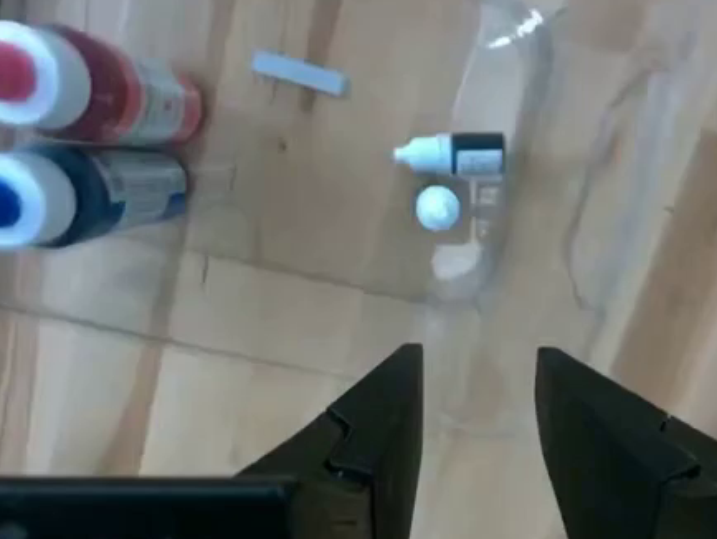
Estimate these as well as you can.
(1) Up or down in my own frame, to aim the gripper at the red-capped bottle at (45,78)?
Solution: Go up.
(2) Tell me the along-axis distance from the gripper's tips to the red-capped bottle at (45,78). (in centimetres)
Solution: 6 cm ahead.
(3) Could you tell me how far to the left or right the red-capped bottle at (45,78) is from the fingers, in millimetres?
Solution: Roughly 121 mm left.
